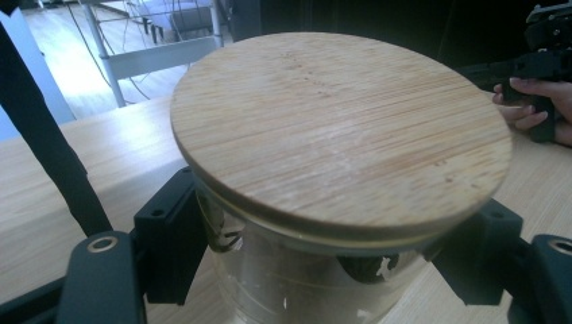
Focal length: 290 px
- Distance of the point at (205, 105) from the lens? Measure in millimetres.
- Maybe 68 mm.
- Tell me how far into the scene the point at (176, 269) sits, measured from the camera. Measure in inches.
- 2.8 in.
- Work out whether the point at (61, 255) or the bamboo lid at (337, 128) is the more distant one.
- The more distant is the point at (61, 255).
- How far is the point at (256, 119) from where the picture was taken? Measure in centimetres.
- Maybe 6.6 cm.
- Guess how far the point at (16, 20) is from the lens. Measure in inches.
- It's 50.1 in away.
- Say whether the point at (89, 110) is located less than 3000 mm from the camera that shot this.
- yep
